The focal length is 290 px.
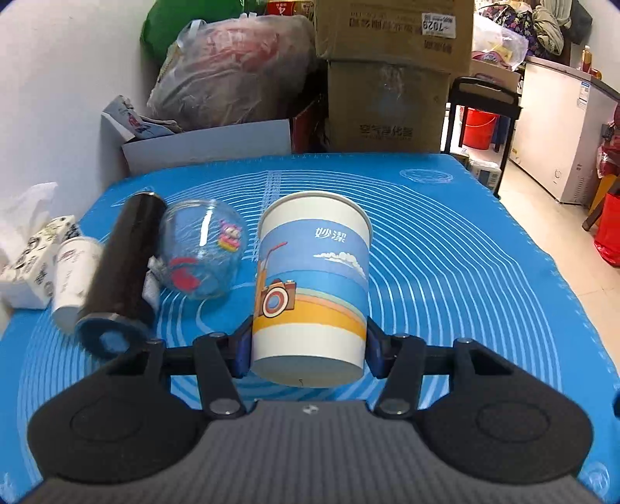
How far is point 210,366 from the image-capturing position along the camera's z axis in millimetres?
79

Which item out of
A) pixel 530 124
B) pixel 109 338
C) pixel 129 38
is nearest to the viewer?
pixel 109 338

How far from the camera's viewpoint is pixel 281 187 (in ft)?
1.33

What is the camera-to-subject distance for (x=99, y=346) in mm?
168

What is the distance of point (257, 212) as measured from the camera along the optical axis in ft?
1.16

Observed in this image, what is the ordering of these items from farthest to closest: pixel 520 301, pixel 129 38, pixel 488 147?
pixel 488 147
pixel 129 38
pixel 520 301

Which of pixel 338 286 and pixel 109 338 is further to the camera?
pixel 109 338

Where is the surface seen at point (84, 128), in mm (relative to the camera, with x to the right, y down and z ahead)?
(-424, -234, 379)

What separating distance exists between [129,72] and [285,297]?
710mm

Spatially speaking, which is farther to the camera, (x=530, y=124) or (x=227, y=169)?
(x=530, y=124)

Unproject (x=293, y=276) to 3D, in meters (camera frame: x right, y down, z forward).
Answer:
(-0.008, 0.010, 0.124)

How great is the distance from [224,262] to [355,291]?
0.13m

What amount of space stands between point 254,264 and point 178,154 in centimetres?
34.9

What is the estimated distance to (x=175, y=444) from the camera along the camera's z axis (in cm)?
4.4

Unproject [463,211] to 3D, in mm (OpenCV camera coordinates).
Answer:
(200, -55, 342)

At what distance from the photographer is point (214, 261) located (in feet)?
0.70

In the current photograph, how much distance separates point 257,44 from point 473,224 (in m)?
0.50

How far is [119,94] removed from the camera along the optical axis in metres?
0.47

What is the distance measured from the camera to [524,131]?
149.8 centimetres

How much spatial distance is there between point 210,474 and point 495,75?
741 millimetres

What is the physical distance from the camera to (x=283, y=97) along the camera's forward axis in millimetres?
521

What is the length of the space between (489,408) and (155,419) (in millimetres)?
76

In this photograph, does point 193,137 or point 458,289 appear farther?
point 193,137
